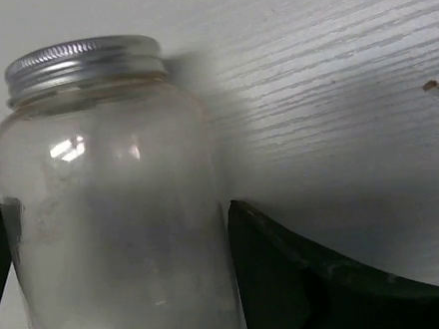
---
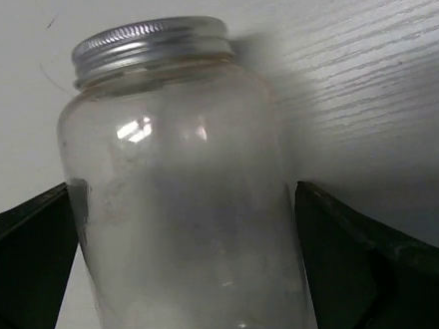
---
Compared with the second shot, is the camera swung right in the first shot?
yes
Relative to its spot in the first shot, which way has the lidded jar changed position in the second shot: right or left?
right
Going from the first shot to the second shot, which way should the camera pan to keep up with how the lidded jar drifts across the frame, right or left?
right
